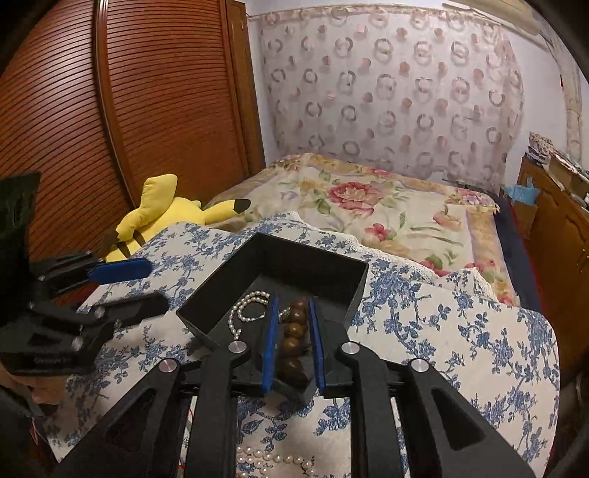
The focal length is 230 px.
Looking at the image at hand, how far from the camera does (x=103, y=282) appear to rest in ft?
0.45

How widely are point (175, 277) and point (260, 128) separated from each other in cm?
208.3

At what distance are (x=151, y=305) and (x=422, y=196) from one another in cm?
113.3

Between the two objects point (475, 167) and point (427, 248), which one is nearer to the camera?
point (427, 248)

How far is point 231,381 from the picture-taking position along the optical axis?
0.203 feet

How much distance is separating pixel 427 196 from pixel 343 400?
1.08 meters

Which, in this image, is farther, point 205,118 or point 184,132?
point 205,118

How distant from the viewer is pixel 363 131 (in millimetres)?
1679

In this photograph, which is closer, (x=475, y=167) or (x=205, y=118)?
(x=205, y=118)

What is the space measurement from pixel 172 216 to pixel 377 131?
5.647 feet

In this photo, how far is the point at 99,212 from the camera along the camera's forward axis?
60.6 cm

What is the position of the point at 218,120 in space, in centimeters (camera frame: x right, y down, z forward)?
(-38.2, -65.1, 98.3)

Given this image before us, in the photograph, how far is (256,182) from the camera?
109.6 cm

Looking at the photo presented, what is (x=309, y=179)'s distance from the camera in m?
1.14

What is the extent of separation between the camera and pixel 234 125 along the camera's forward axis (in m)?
1.09

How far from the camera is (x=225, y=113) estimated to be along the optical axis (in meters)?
1.00

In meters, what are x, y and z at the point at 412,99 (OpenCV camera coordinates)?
(0.933, -1.170, 1.310)

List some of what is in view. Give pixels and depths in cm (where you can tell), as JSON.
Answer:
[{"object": "blue-floral cloth", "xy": [459, 331], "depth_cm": 17.9}, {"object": "brown bead bracelet", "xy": [294, 331]}, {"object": "pearl necklace", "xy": [244, 309]}, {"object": "black box", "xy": [283, 272], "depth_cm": 25.3}]
